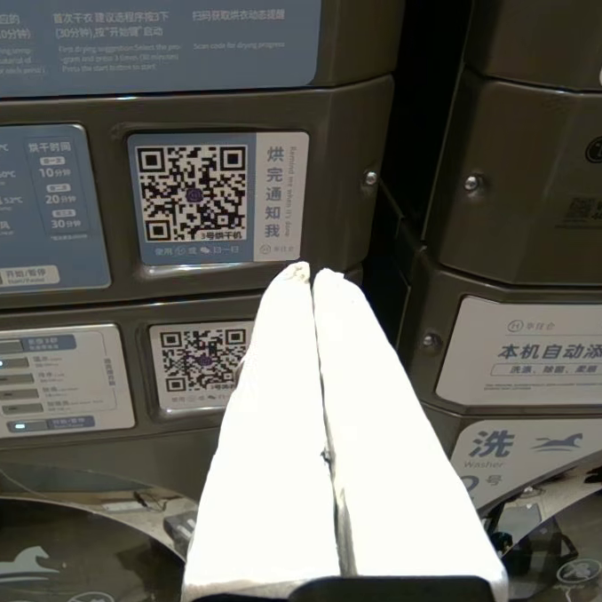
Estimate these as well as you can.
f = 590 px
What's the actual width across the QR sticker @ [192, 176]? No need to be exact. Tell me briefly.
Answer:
Roughly 6 cm.
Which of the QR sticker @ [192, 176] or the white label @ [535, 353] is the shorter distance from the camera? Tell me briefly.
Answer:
That's the QR sticker.
